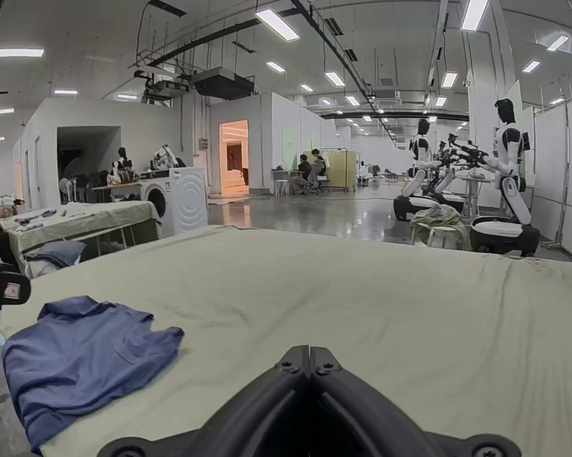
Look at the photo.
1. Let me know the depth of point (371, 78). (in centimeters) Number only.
771.2
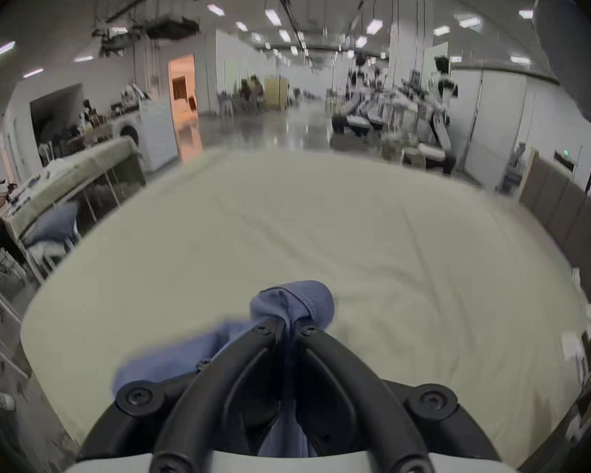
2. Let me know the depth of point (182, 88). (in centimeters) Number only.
507.6
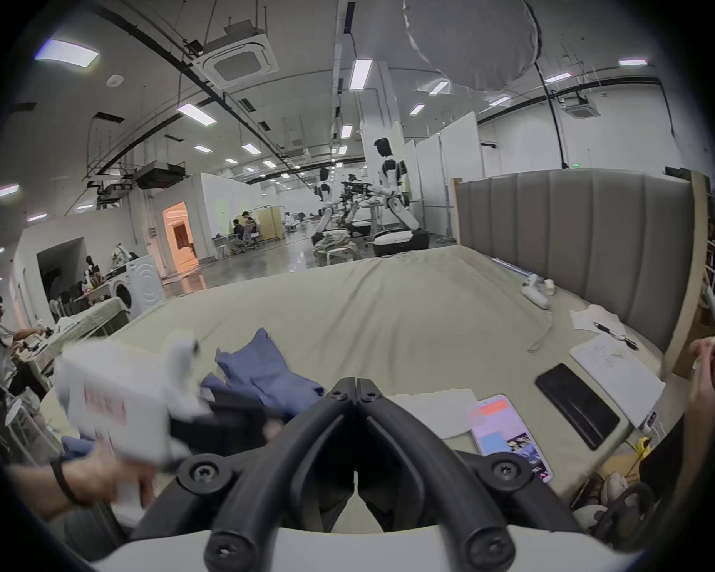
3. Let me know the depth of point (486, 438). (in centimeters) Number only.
19.3
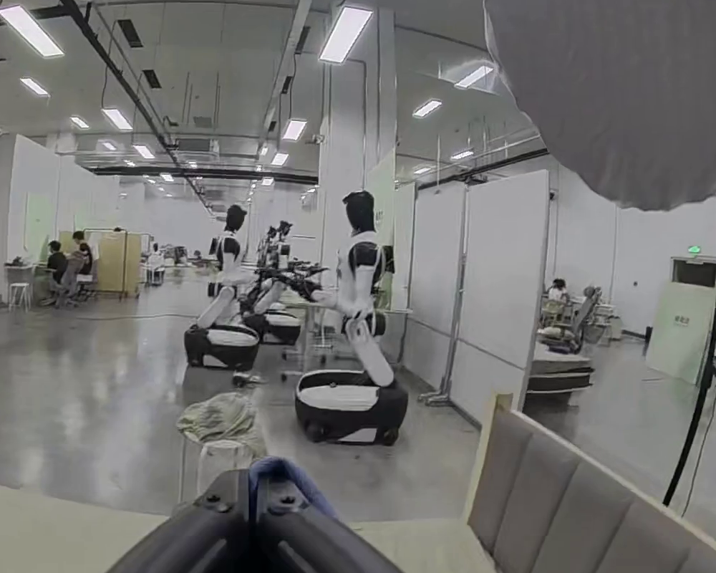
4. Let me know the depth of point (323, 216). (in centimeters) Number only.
605.8
